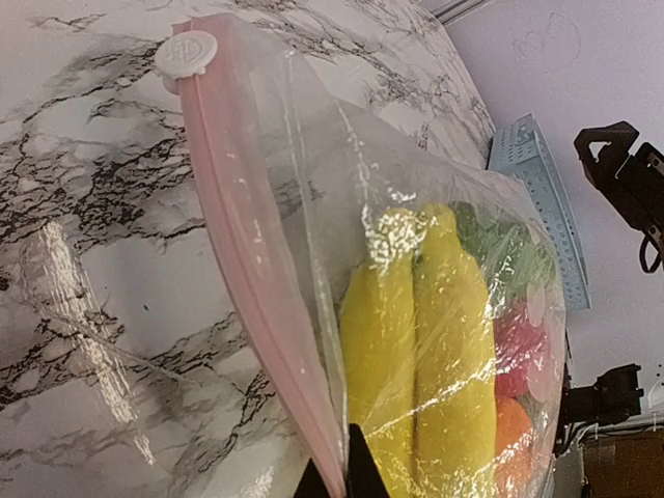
[request] What's the range from the camera to point (522, 80) (mm)?
[reply] approx. 569 mm
[request] Which is nearer to us in this shot, point (219, 399) or point (581, 334)?
[reply] point (219, 399)
[request] Roughly how far is point (110, 250) from point (531, 75) in the actual scene (mm)?
[reply] approx. 734 mm
[request] Could you tell me how far apart point (581, 334) and point (522, 80) really are (mm)?
[reply] approx. 553 mm
